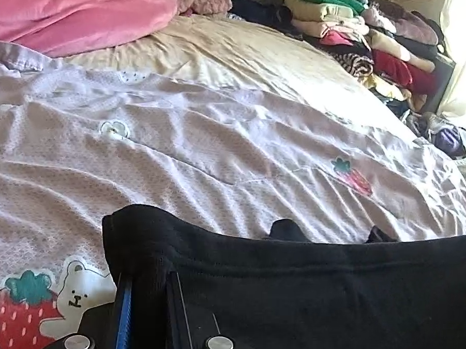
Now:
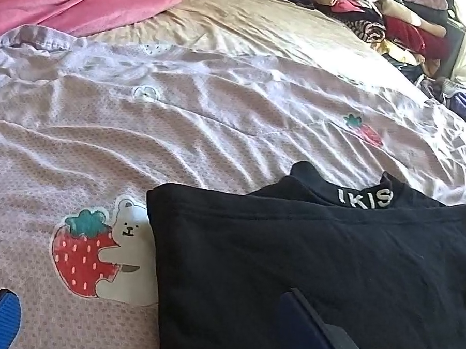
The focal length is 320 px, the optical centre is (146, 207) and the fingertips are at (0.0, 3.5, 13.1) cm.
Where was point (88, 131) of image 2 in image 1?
[44, 171]
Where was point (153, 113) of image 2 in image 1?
[120, 153]
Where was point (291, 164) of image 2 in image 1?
[272, 219]
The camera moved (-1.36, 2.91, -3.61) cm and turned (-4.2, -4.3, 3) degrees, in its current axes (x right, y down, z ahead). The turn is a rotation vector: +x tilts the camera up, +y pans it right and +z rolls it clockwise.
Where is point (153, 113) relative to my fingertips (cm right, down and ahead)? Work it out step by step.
In image 1: (120, 153)
Lens distortion: too large to triangulate
Estimated depth ~ 33.7 cm
Right of the camera ~ 0.8 cm
Down from the camera ~ -10.2 cm
Offset = (right, down, depth) - fingertips = (0.8, -10.2, 33.7) - (0.0, 3.5, 13.1) = (0.8, -13.7, 20.6) cm
Would the fingertips close on that exact spot? no
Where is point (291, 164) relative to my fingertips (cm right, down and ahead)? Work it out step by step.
In image 1: (272, 219)
Lens distortion: too large to triangulate
Estimated depth ~ 30.5 cm
Right of the camera ~ 15.0 cm
Down from the camera ~ -4.5 cm
Offset = (right, down, depth) - fingertips = (15.0, -4.5, 30.5) - (0.0, 3.5, 13.1) = (15.0, -8.0, 17.4) cm
Would the fingertips close on that exact spot? no
